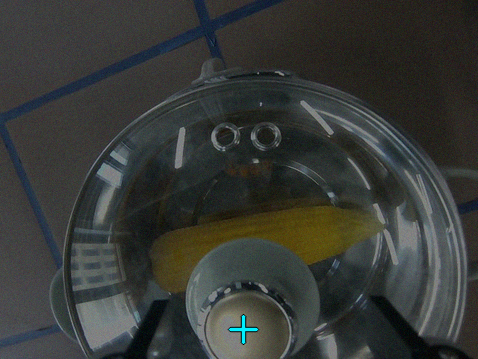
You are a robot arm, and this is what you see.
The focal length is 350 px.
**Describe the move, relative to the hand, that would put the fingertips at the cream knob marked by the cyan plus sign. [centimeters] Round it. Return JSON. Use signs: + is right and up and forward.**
{"right_cm": -1, "up_cm": 0, "forward_cm": -1}

